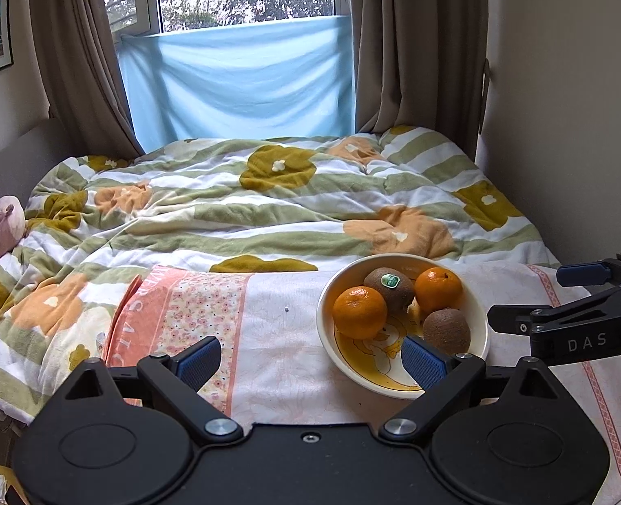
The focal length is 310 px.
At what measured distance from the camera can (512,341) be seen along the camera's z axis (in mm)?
312

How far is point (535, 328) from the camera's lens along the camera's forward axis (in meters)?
0.121

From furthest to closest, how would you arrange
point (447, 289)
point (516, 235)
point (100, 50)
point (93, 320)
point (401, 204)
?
1. point (100, 50)
2. point (401, 204)
3. point (516, 235)
4. point (93, 320)
5. point (447, 289)

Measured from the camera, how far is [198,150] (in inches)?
45.15

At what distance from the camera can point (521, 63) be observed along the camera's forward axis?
0.810 metres

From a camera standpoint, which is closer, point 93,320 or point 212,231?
point 93,320

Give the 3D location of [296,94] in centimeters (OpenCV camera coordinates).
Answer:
(-6.7, -77.7, 135.3)

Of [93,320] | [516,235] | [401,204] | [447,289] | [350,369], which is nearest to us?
[350,369]

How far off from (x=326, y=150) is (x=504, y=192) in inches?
31.42

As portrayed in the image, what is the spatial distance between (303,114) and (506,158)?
0.979 metres

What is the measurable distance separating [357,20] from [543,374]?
4.406 ft

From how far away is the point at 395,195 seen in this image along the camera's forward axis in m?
0.863

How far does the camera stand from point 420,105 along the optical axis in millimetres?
1114

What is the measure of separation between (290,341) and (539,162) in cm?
112.1

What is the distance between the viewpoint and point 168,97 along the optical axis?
129.3 cm

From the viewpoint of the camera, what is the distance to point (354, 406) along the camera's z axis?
274 millimetres

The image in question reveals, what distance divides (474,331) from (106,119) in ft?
5.376

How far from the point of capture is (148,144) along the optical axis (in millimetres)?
1437

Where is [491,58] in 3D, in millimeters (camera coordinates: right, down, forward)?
(814, -899, 990)

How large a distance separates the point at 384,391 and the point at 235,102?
1475 mm

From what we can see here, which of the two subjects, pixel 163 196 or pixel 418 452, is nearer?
pixel 418 452

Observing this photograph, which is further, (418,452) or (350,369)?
(350,369)

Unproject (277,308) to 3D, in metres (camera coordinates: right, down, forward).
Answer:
(-0.041, 0.070, 0.375)
